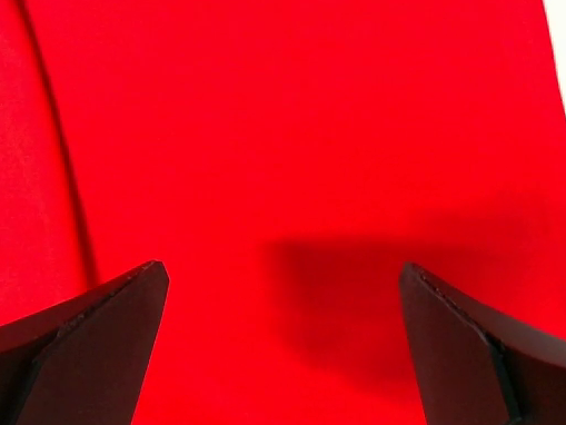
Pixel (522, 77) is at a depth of 18.3 cm.
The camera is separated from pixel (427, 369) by 11.5 cm.
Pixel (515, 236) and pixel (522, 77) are 6.9 cm apart.
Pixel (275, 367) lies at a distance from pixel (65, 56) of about 20.1 cm.
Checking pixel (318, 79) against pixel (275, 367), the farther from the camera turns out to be pixel (275, 367).
